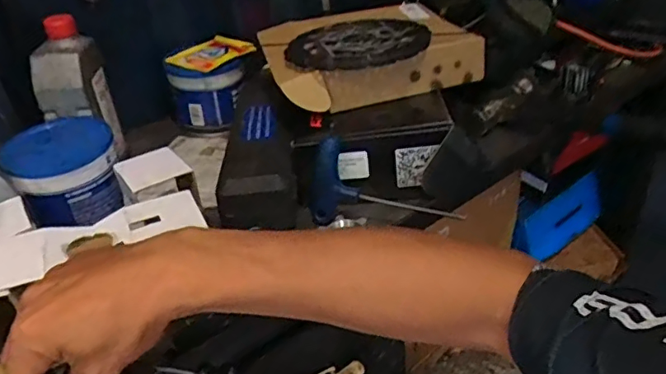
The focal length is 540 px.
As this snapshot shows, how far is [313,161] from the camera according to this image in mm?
526

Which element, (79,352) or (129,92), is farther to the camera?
(129,92)

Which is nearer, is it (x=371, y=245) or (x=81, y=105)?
(x=371, y=245)

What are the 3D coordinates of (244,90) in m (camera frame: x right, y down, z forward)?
(-0.116, -0.127, 0.712)

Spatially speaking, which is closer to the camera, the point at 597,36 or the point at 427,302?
the point at 427,302

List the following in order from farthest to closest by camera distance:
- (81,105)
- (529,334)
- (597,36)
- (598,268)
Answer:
1. (598,268)
2. (597,36)
3. (81,105)
4. (529,334)

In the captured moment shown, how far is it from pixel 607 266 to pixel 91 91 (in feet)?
2.84

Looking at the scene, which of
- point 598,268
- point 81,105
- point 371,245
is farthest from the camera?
point 598,268

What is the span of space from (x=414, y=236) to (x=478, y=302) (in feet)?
0.20

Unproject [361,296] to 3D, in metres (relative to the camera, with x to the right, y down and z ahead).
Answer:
(0.018, 0.071, 0.353)

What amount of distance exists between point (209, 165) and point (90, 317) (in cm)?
32.8

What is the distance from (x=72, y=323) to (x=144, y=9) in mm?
497

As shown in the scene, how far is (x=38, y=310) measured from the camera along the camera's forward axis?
0.32m

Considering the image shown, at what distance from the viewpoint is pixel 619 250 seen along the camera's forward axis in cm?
97.2

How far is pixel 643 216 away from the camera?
3.227 feet

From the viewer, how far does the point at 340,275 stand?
35.3cm

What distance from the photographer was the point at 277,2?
2.666 feet

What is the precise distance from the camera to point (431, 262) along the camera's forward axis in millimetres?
358

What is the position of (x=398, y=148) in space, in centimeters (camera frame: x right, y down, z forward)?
(6.4, -3.7, 53.1)

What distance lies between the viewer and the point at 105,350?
33.0 centimetres

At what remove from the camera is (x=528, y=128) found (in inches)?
25.82

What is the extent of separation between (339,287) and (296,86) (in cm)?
26.5

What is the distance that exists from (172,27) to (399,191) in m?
0.41
